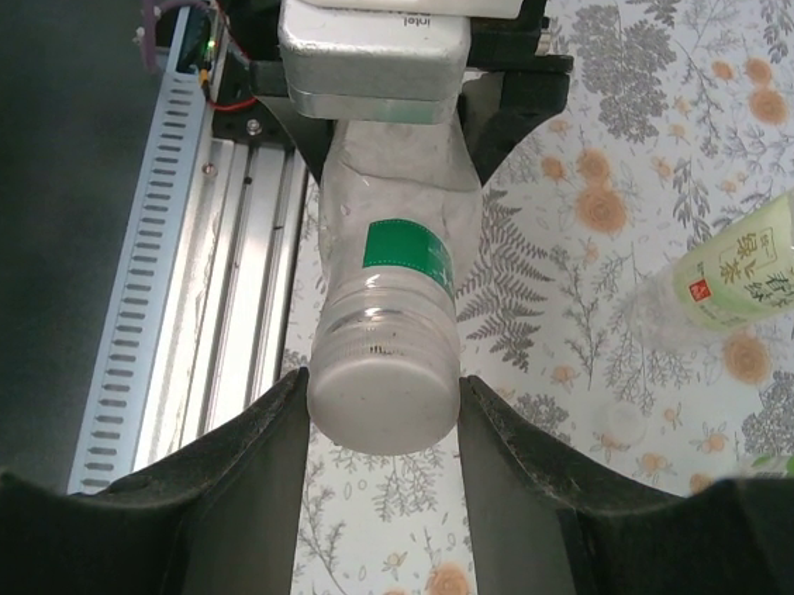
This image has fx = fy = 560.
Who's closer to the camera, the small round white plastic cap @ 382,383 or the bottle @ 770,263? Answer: the small round white plastic cap
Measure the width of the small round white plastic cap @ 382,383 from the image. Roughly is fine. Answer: approximately 0.04 m
